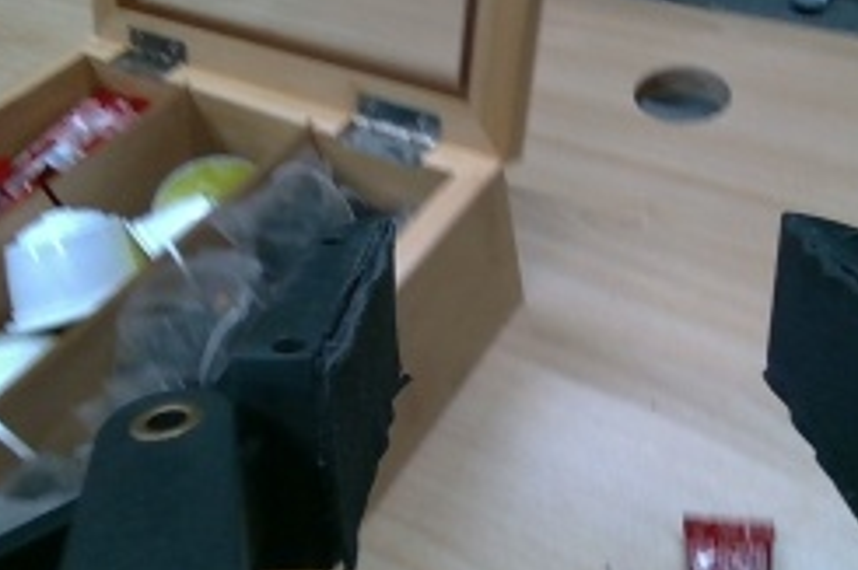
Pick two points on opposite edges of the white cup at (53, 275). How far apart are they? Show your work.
Physical span ≈ 4.6 cm
Opposite edges: (11, 318), (113, 217)
Apparent span = √((113 - 11)² + (318 - 217)²) = 144 px
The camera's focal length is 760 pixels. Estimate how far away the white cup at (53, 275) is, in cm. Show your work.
Distance from the camera = focal length · physical span / apparent span = 760 · 4.6 / 144 = 24.3 cm
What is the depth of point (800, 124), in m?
0.372
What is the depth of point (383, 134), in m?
0.279
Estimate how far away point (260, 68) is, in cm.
30.6
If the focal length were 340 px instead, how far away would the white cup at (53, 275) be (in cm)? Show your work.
Distance from the camera = focal length · physical span / apparent span = 340 · 4.6 / 144 = 10.9 cm
